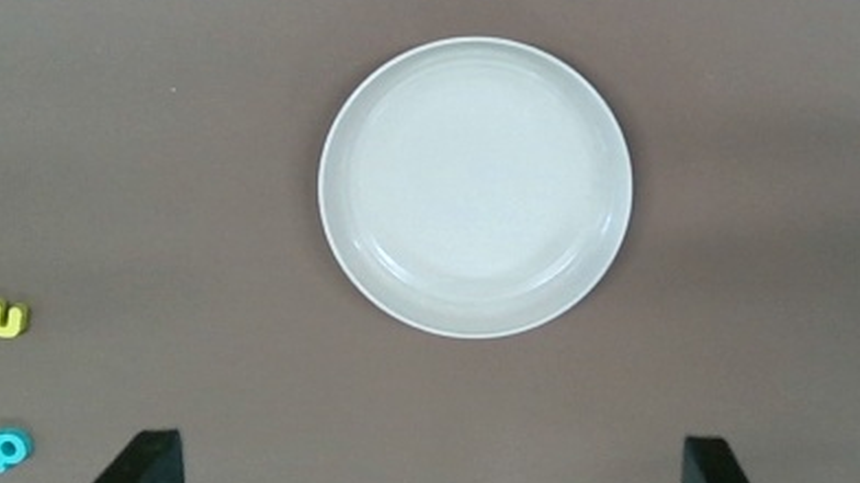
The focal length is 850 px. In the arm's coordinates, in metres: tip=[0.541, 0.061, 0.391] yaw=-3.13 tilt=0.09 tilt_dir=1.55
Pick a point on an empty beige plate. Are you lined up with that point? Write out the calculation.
Empty beige plate: pixel (477, 187)
Where the gripper would land: (475, 113)
Offset right in the image ≈ 0.000 m
Offset up in the image ≈ -0.049 m
Image right, in the arm's axes = (cos(yaw), sin(yaw)) = (cos(-3.13), sin(-3.13)) = (-1.000, -0.012)
Image up, in the arm's axes = (-sin(yaw), cos(yaw)) = (0.012, -1.000)
Move = offset right · image right + offset up · image up = 0.000 · (-1.000, -0.012) + (-0.049) · (0.012, -1.000) = (-0.001, 0.049) m
New position = tip + move = (0.541, 0.061) + (-0.001, 0.049) = (0.540, 0.110) m
Distance to move = √((-0.001)² + 0.049²) = 0.049 m
Lined up (within 0.02 m)? 0.049 ≥ 0.02, so no
